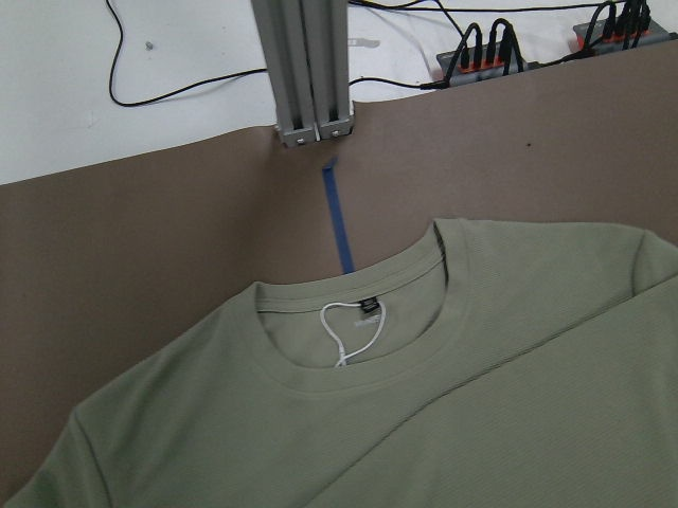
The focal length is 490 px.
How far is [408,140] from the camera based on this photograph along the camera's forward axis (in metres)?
0.457

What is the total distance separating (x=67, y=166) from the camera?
584 mm

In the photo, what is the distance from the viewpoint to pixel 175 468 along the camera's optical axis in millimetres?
369

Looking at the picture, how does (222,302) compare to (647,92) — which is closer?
(222,302)

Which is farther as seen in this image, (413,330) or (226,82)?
(226,82)

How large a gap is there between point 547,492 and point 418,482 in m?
0.092

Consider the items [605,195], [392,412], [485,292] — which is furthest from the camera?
[605,195]

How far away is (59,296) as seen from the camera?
42.0 centimetres

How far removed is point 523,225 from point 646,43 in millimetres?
330

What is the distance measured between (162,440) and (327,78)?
30.9 cm

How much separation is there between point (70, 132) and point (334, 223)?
387 millimetres

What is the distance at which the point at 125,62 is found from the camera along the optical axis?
636 millimetres

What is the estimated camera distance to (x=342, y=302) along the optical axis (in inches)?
15.99

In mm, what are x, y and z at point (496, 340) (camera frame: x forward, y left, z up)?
(391, -124, -70)

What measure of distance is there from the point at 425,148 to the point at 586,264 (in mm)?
171

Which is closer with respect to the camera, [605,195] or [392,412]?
[392,412]

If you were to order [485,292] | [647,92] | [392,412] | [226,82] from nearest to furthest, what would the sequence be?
[392,412], [485,292], [647,92], [226,82]

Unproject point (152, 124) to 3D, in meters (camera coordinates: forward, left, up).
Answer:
(0.600, 0.230, 0.157)

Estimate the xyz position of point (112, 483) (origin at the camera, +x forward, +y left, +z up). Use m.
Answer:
(0.367, 0.171, -0.174)

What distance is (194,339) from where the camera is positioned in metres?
0.401

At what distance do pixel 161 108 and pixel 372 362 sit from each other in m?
0.424

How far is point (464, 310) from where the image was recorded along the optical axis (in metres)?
0.400

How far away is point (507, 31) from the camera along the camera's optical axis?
20.45 inches
